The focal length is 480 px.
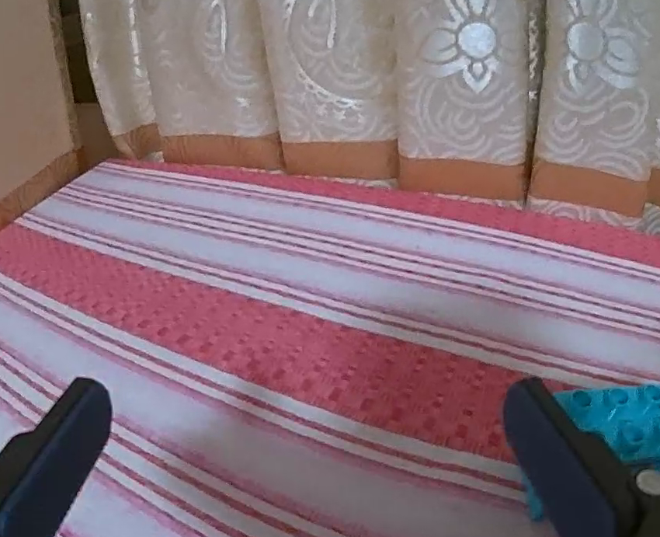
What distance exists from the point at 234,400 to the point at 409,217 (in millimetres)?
178

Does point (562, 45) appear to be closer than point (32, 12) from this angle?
Yes

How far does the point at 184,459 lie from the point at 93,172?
1.127 ft

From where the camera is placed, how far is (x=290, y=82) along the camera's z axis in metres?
0.33

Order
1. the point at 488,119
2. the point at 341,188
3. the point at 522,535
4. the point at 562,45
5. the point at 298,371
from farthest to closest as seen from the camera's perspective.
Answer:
the point at 341,188
the point at 488,119
the point at 562,45
the point at 298,371
the point at 522,535

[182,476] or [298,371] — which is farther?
[298,371]

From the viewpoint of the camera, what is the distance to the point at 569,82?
25.3cm

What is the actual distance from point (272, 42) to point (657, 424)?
326 mm

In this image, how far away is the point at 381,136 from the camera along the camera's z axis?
13.32 inches

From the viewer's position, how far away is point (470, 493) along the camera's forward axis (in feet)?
0.52

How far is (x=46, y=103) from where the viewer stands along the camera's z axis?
35.7 cm

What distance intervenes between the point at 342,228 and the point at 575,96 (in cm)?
17.7

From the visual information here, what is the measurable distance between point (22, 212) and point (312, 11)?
0.30 metres

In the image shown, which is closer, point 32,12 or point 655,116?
point 655,116

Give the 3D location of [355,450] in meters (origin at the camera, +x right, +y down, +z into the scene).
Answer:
(0.010, 0.072, 0.178)

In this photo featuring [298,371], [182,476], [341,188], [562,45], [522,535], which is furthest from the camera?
[341,188]

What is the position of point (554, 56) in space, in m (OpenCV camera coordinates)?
(0.139, -0.127, 0.247)

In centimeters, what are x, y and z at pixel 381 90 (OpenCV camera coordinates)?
(3.7, -12.5, 31.7)

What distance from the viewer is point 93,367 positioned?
21.3 centimetres

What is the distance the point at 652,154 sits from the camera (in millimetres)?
285

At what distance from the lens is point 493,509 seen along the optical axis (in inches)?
5.97

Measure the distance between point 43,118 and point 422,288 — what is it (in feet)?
1.17

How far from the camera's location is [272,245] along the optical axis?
297 millimetres
